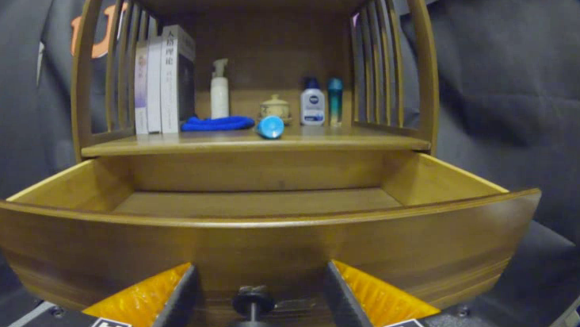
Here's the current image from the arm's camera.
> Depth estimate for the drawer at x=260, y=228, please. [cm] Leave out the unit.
12.7
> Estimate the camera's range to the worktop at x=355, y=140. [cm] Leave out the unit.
36.0
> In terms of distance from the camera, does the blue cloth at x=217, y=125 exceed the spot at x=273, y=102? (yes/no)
no
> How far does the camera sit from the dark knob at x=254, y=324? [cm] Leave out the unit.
10.1
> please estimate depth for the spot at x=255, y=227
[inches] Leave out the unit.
5.0
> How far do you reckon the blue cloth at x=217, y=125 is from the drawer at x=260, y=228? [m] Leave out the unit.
0.430
